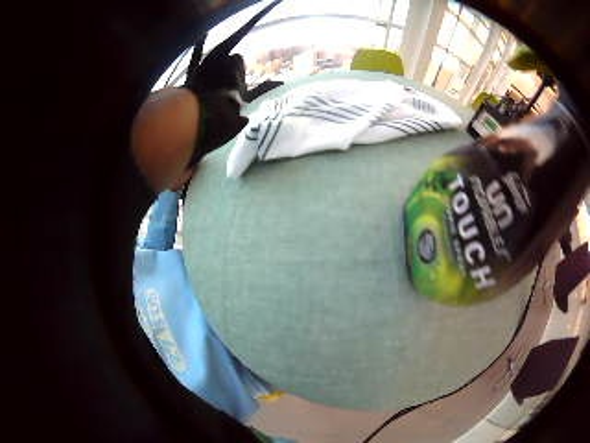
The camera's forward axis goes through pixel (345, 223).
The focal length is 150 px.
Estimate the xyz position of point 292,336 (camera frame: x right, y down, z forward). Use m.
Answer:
(-0.054, 0.113, 0.116)

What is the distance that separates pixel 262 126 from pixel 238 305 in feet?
0.74

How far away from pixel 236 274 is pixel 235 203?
9.4 centimetres

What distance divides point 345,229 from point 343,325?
9.7 centimetres

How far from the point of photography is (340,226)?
157 mm

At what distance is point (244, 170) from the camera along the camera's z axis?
0.607 ft

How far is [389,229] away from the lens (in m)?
0.16

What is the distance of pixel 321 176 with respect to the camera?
0.18 metres

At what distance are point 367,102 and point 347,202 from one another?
17.6 cm

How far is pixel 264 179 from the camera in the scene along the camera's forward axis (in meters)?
0.18

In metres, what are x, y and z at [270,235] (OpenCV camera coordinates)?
(-0.084, 0.013, 0.153)

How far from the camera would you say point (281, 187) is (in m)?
0.18

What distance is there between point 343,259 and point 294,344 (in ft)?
0.34

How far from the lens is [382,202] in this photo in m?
0.17

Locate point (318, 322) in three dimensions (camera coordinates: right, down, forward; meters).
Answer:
(-0.027, 0.095, 0.123)

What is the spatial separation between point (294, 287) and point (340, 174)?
5.47 inches

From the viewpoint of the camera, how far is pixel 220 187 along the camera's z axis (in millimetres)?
179

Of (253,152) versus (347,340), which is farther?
(253,152)

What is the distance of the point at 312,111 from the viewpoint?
18.7cm

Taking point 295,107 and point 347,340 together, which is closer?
point 347,340

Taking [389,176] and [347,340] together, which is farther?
[389,176]
